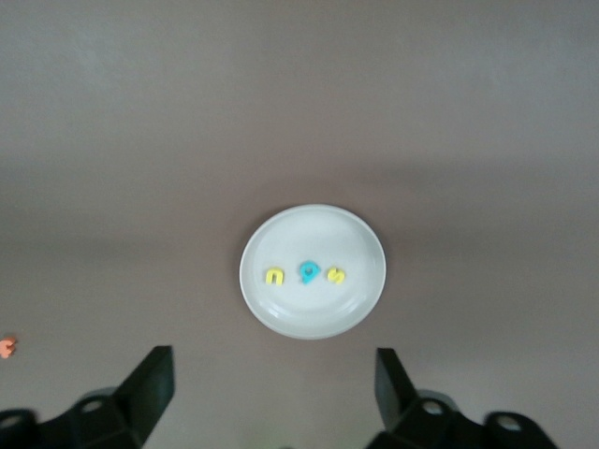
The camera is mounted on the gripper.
if the hand moves 27 cm straight ahead, does it still fall short of the beige plate seen at 282,313
yes

hand lined up w/ the beige plate seen at 282,313 to within 5.1 cm?
no

